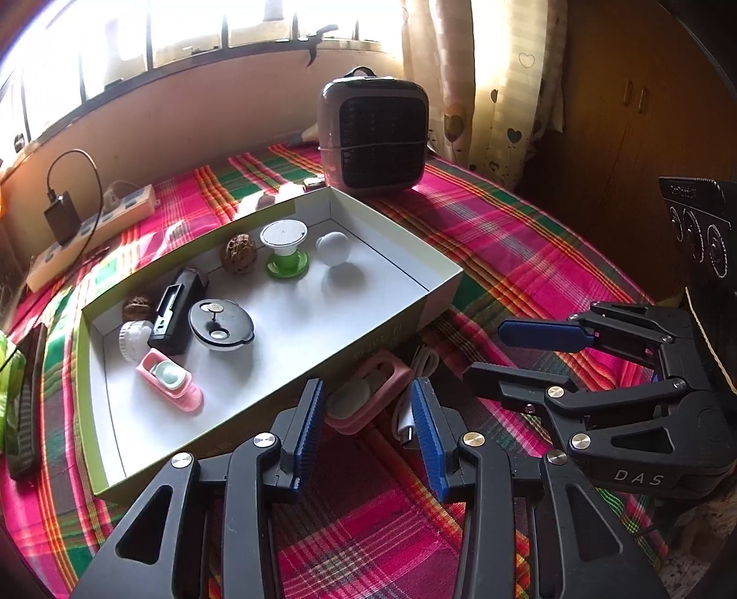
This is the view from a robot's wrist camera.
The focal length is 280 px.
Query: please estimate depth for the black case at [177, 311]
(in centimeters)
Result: 15.2 cm.
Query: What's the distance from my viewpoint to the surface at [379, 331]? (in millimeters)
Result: 137 mm.
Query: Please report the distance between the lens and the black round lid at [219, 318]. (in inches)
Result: 6.1 in.
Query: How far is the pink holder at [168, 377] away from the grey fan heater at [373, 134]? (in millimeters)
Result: 260 mm.
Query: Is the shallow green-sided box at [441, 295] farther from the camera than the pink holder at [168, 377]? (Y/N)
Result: Y.
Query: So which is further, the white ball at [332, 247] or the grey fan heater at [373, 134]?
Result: The grey fan heater.
